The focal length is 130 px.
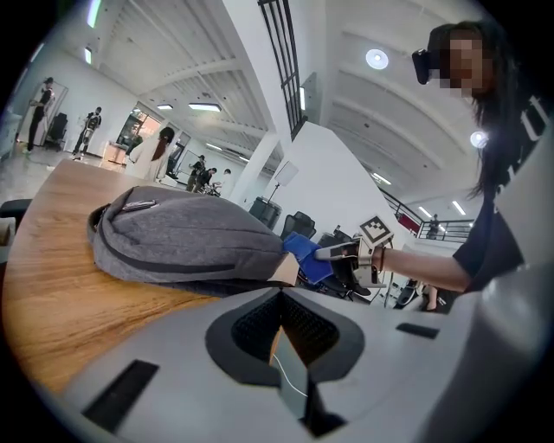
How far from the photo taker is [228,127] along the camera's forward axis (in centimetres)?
298.4

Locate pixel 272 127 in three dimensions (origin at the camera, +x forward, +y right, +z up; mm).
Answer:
(2279, -148, 1913)

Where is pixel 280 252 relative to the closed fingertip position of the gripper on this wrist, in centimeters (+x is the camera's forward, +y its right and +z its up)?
(23.2, -0.7, -2.5)

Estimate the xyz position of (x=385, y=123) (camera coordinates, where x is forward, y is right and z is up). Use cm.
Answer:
(289.0, 340.5, 321.3)

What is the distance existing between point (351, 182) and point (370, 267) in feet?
10.533

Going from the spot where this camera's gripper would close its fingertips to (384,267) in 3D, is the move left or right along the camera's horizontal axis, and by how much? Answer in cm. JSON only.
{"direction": "right", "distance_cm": 23.1}

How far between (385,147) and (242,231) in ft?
19.952

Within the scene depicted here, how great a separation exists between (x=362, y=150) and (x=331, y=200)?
3.678 meters

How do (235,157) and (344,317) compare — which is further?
(235,157)

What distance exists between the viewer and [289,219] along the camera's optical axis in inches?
88.67

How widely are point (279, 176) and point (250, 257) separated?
2.075 metres

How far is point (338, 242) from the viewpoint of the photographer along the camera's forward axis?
217.1cm

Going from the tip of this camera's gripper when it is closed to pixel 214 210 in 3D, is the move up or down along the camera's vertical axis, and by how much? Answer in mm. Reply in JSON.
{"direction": "up", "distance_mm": 80}

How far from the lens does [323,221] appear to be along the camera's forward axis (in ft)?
9.538

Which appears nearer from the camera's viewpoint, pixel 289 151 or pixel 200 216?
pixel 200 216

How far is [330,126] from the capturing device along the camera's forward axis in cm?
427.8

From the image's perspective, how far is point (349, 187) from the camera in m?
2.863

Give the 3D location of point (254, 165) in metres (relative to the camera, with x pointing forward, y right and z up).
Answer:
(2.475, -0.513, 1.151)

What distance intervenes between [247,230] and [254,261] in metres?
0.070

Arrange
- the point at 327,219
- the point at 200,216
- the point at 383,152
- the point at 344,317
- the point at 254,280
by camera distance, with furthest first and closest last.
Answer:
the point at 383,152 → the point at 327,219 → the point at 254,280 → the point at 200,216 → the point at 344,317

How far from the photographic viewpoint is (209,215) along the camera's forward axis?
0.248 meters

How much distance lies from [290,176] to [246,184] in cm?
89.5

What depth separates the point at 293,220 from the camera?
2275mm

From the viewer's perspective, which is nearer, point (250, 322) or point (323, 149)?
point (250, 322)

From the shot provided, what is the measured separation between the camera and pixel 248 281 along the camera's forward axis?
299mm

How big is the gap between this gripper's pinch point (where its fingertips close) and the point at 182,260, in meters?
0.160

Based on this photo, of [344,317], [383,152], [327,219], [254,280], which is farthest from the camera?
[383,152]
